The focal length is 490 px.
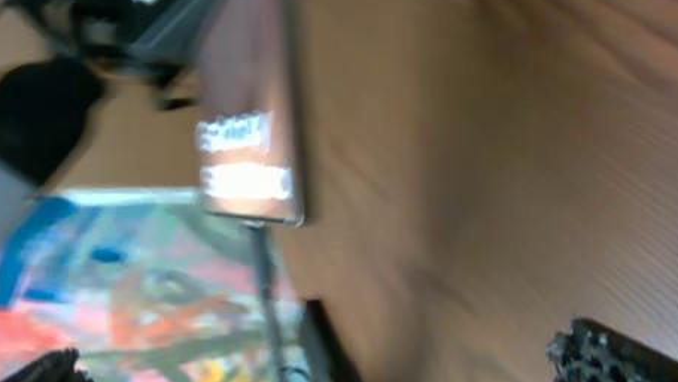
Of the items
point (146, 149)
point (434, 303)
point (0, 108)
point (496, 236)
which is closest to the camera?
point (0, 108)

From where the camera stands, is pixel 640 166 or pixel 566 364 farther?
pixel 640 166

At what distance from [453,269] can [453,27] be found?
18.1cm

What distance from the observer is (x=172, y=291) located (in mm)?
1036

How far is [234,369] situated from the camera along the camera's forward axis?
1255mm

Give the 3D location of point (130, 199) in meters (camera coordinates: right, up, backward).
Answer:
(-0.385, -0.015, -0.864)

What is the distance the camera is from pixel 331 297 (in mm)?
574

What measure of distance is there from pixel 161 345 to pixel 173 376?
0.420ft

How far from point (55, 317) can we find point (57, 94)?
2.957 ft

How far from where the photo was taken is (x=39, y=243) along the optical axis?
85.8 centimetres

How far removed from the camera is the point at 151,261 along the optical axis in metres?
0.974

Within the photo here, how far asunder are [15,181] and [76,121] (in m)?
0.044

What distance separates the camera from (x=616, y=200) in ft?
0.834

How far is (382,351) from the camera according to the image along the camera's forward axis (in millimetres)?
465

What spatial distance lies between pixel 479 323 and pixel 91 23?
298 mm

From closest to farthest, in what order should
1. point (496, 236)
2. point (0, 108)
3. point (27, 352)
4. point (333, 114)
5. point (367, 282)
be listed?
point (0, 108) → point (496, 236) → point (367, 282) → point (333, 114) → point (27, 352)

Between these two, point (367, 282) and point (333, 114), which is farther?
point (333, 114)

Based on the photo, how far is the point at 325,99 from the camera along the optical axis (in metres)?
0.587

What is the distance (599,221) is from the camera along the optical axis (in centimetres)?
26.2

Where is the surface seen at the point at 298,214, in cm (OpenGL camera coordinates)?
(-1.3, -0.7, -14.8)

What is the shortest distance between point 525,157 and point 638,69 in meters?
0.080

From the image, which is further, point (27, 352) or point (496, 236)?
point (27, 352)

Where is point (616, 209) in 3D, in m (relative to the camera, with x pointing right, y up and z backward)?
(0.139, -0.010, -0.254)
